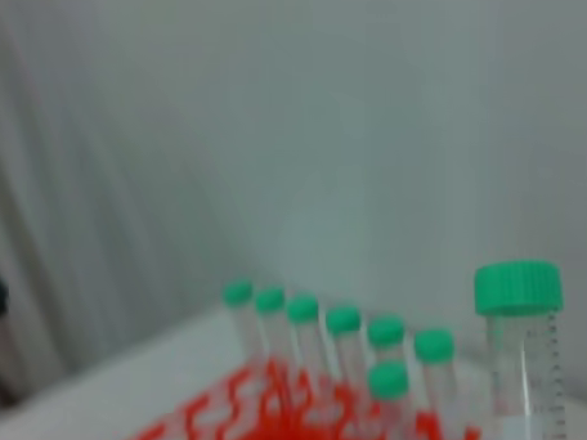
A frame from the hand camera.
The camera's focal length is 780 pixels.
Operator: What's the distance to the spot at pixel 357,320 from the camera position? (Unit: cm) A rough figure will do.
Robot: About 50 cm.
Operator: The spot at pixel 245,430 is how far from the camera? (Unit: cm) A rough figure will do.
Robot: About 56 cm.
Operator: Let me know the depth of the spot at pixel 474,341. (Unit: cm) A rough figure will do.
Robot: About 61 cm.
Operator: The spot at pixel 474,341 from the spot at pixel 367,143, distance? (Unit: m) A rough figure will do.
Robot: About 0.18 m.
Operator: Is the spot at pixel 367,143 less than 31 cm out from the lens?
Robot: No.
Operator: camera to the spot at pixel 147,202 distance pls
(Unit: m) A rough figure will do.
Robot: About 0.98 m.
